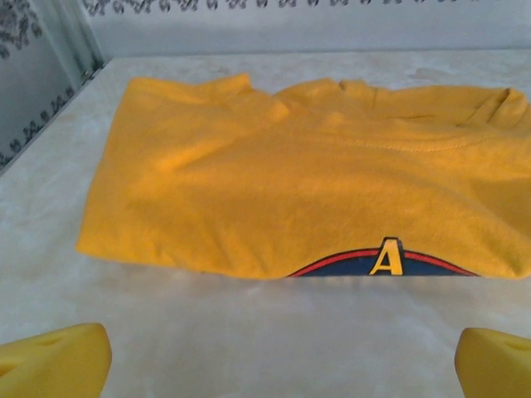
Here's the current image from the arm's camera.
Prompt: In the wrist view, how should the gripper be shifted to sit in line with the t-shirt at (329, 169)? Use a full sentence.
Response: Getting the TCP in line with the t-shirt at (329, 169) takes 26 mm to the right and 11 mm up.

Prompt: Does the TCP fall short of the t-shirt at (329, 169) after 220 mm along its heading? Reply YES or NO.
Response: NO

